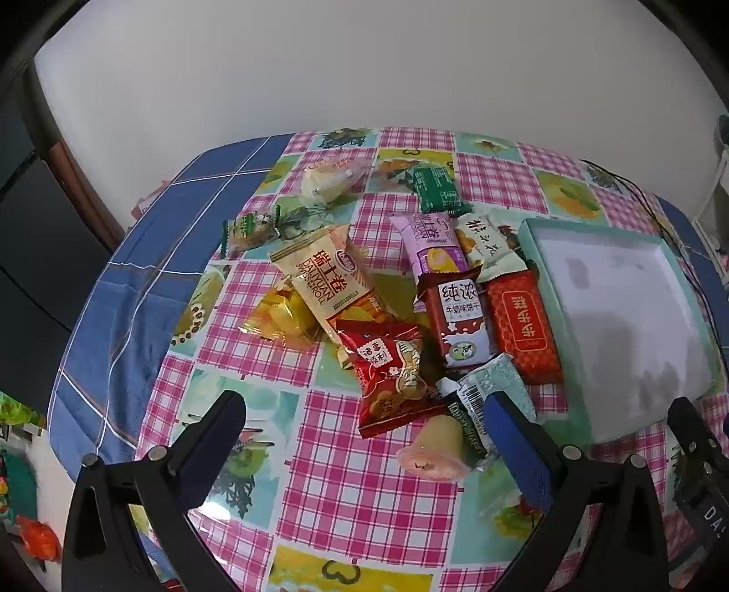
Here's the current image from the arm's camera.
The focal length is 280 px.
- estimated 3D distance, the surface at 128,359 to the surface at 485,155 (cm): 57
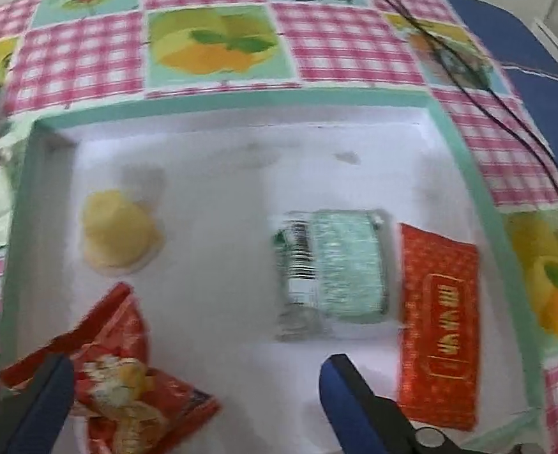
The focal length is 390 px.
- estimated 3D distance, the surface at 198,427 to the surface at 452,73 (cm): 37
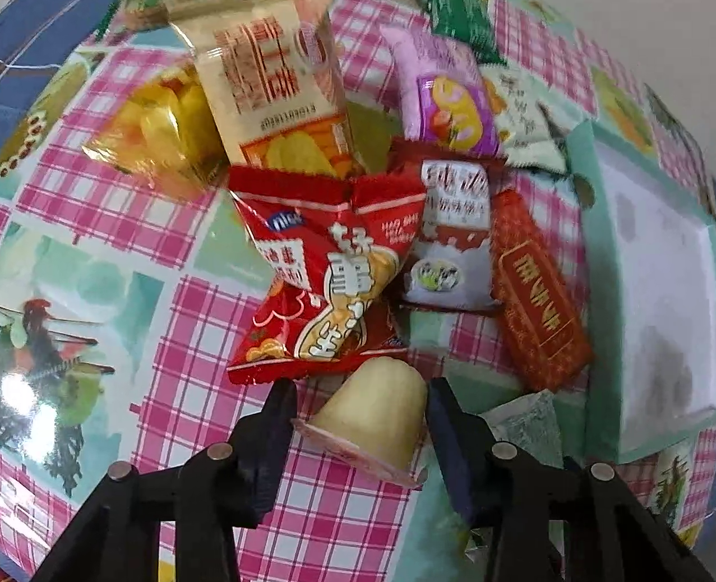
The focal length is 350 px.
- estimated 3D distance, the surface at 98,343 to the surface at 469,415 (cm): 15
